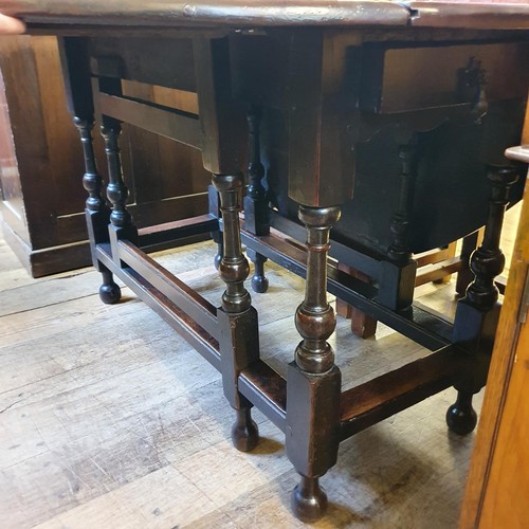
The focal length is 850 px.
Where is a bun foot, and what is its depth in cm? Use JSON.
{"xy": [244, 431], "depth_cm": 145.9}
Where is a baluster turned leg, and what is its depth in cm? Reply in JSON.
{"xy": [314, 376], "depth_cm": 124.6}
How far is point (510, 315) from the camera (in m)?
1.010
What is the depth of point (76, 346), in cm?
181.2
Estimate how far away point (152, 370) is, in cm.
170.9
